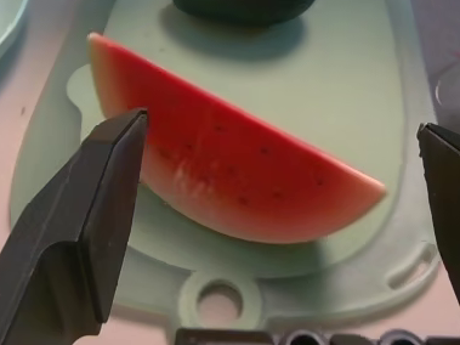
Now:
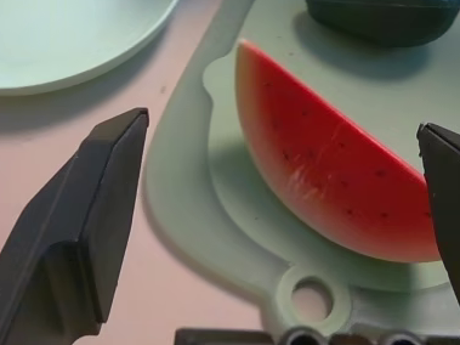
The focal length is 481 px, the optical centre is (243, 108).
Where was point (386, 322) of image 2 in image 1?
[300, 310]
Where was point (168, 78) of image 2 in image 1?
[27, 97]
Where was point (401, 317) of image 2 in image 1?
[314, 301]
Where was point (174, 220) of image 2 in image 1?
hidden
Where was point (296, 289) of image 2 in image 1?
[201, 298]
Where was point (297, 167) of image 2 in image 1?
[179, 163]
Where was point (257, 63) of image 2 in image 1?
[117, 59]
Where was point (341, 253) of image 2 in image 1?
[244, 247]
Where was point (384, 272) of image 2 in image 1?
[291, 257]
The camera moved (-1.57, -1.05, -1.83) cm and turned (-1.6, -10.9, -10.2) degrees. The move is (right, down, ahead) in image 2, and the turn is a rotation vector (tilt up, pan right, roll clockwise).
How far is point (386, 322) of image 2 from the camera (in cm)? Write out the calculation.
In image 1: (300, 310)
Lens distortion: small
Corrected for the turn = (300, 310) rotated by (1.6, 10.9, 10.2) degrees = (357, 316)
Disparity in x = 357 − 386 = -29 px
Pixels from centre = 357 − 243 = 114 px
Depth = (focal length × move right − pixels from centre × move ahead) / disparity = (481 × (-1.57) − 114 × (-1.83)) / (-29) = (-755.17 − (-208.62)) / (-29) = -546.55 / (-29) = 18.8 cm
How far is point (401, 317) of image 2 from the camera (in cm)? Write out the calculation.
In image 1: (314, 301)
Lens distortion: small
Corrected for the turn = (314, 301) rotated by (1.6, 10.9, 10.2) degrees = (373, 311)
Disparity in x = 373 − 401 = -28 px
Pixels from centre = 373 − 243 = 130 px
Depth = (focal length × move right − pixels from centre × move ahead) / disparity = (481 × (-1.57) − 130 × (-1.83)) / (-28) = (-755.17 − (-237.9)) / (-28) = -517.27 / (-28) = 18.5 cm
